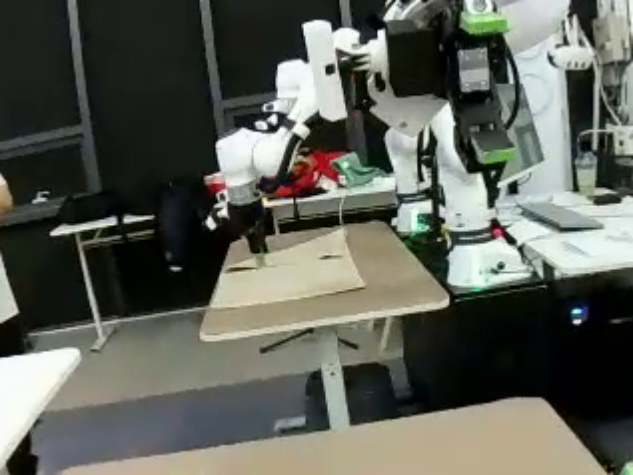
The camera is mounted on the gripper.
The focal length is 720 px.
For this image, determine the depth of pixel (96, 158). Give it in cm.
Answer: 471.1 cm
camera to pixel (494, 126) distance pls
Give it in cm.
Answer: 47.4 cm
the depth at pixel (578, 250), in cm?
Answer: 183.1 cm
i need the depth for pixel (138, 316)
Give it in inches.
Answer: 187.8 in
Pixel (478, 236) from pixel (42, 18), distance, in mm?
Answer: 3909 mm
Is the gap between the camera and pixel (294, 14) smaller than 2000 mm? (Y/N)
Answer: N
